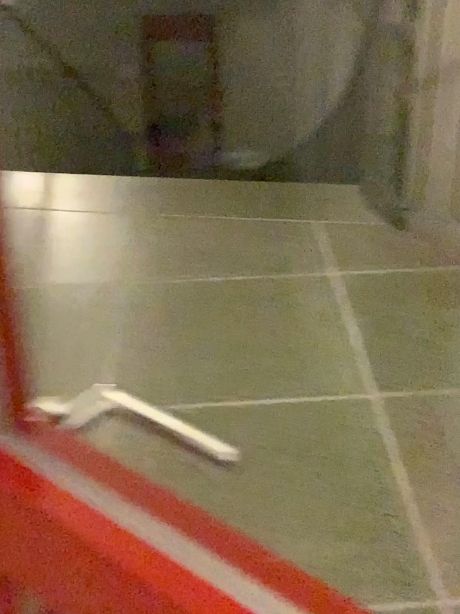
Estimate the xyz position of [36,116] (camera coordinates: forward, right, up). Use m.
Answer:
(4.40, -0.97, 0.96)

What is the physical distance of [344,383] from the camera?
2.43m

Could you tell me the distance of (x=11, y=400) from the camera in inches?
22.3

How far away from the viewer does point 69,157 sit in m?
4.44

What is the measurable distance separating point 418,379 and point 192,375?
637mm

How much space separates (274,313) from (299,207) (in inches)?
31.8

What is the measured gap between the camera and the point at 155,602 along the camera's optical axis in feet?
1.44

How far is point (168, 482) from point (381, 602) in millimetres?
585

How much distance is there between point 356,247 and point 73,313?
103cm

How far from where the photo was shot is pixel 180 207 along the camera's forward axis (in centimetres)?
347

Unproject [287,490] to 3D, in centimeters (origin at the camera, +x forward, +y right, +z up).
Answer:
(209, 14, -43)

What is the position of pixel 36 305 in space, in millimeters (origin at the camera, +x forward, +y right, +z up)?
(2812, -612, 6)

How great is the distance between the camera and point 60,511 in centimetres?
51

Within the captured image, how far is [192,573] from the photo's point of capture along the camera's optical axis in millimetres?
479

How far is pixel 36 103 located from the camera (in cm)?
443

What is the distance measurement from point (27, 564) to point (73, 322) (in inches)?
89.2

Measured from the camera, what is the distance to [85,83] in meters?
4.68
